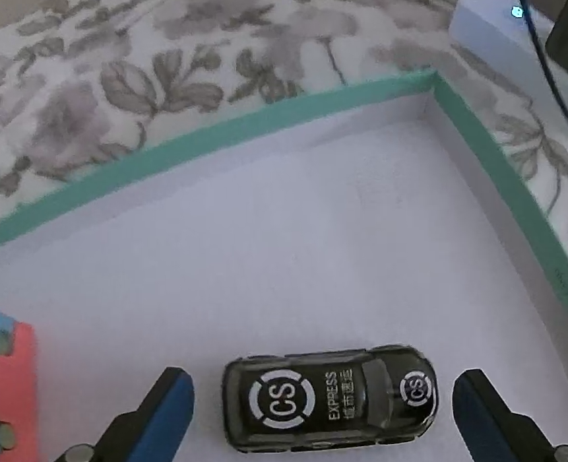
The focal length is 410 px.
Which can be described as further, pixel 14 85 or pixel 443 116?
pixel 14 85

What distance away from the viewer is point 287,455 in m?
0.127

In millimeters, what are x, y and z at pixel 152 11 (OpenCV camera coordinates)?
(-99, -162, 257)

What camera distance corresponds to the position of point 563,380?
0.411ft

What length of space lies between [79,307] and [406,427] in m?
0.138

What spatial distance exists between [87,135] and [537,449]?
236mm

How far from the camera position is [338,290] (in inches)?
6.00

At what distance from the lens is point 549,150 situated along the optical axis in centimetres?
17.8

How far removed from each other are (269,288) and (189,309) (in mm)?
33

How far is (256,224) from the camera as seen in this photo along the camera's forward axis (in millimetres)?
168

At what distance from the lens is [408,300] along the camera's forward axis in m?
0.148

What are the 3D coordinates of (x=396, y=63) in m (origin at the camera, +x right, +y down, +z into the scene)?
(0.061, -0.095, 0.209)

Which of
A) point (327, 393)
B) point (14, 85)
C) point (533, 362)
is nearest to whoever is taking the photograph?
point (327, 393)

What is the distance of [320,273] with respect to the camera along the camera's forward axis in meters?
0.156

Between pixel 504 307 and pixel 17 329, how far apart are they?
0.655 feet

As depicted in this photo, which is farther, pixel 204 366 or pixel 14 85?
pixel 14 85

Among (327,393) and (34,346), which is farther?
(34,346)

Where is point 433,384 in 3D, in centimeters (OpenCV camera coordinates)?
(4.7, 4.9, 11.7)

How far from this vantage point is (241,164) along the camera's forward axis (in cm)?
17.8

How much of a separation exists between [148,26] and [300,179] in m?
0.175

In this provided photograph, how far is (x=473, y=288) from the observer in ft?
0.485

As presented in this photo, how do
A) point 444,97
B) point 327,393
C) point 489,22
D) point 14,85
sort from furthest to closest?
point 14,85 → point 489,22 → point 444,97 → point 327,393
